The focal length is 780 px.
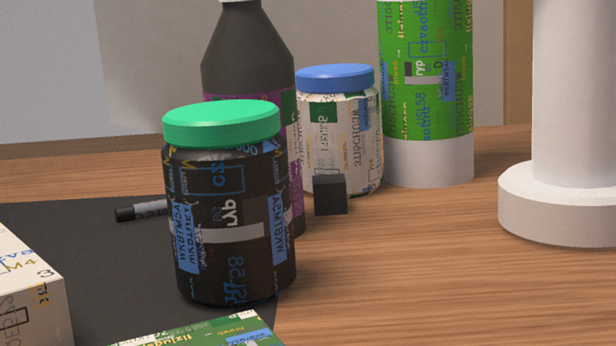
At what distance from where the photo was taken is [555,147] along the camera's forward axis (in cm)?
49.6

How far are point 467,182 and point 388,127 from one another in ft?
0.262

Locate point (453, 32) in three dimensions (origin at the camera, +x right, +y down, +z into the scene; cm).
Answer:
(11.2, -10.9, 60.3)

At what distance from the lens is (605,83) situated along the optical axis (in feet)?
1.557

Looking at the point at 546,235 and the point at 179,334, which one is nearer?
the point at 179,334

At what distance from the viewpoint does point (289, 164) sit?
52.5 cm

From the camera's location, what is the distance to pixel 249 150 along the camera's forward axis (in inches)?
16.32

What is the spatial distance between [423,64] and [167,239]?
23.7 cm

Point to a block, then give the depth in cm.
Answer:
(329, 194), 58.0 cm

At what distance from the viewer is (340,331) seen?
404mm

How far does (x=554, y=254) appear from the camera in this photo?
0.484 metres

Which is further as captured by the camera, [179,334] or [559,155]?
[559,155]

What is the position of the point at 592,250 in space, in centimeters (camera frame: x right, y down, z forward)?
(17.7, 4.8, 48.4)

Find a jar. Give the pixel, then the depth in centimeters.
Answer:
[229, 202], 41.5 centimeters

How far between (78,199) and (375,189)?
25.5 cm

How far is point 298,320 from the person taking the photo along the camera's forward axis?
16.49 inches

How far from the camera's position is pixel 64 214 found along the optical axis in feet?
2.067

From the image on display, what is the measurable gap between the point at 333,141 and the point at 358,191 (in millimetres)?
46

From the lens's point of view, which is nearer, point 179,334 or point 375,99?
point 179,334
